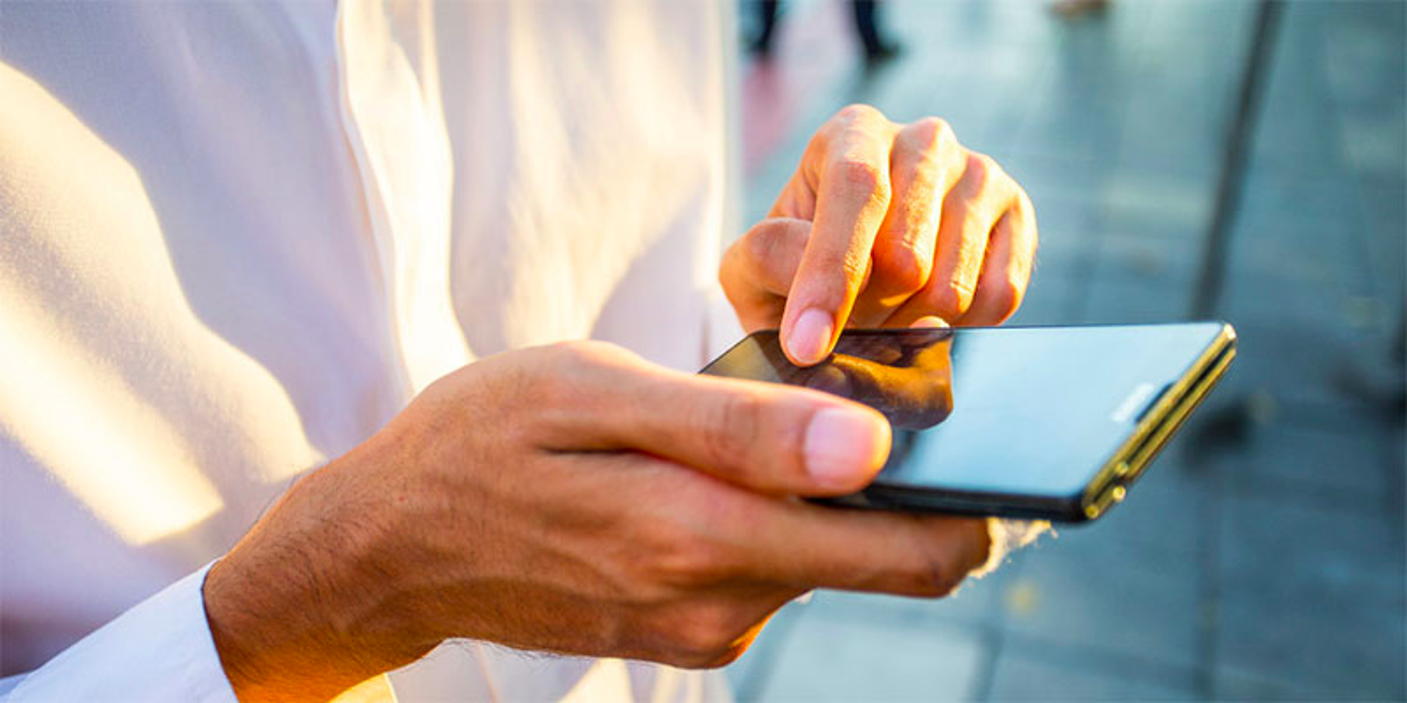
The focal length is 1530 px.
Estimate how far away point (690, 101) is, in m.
0.596
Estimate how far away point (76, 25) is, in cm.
41.6
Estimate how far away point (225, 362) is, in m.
0.450
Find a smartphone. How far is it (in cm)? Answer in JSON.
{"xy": [1012, 406], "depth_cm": 41.5}
